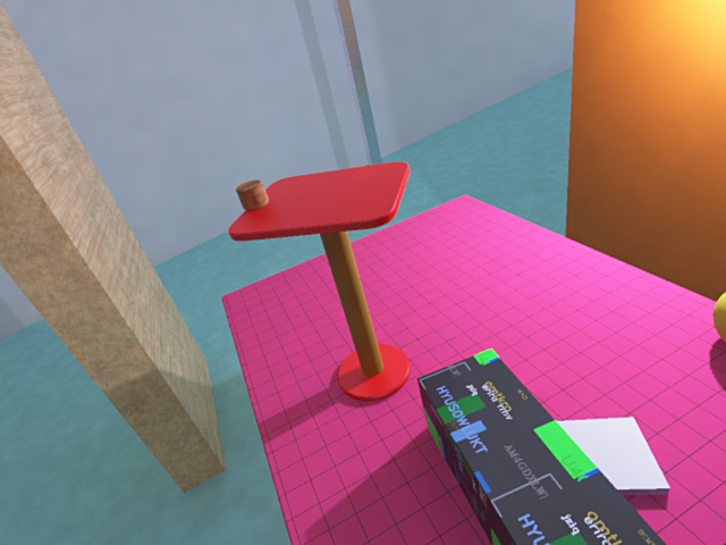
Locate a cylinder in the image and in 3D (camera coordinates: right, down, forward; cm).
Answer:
(252, 195), at (-10.2, -7.1, 38.5)

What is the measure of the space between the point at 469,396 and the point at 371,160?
77.76 inches

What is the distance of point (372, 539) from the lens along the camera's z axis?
1.160 ft

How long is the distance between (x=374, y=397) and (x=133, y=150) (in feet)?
7.486

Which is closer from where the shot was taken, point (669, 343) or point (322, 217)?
point (322, 217)

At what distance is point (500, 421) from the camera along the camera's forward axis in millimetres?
337

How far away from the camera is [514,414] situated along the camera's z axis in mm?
339

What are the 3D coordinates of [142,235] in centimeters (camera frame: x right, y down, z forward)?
(-125.4, -21.0, 237.8)

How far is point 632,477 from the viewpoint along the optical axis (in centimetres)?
34.1

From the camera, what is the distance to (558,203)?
6.657 ft

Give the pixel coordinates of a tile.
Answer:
(619, 454)

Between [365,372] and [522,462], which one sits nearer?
[522,462]

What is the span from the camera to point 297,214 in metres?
0.362

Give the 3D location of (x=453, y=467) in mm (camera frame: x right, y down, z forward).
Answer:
(80, 173, 373)

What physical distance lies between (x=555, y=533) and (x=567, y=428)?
144 mm

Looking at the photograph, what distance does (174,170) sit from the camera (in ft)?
7.786

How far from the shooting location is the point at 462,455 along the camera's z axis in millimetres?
322

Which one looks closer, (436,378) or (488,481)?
(488,481)

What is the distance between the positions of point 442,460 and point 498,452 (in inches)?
3.83
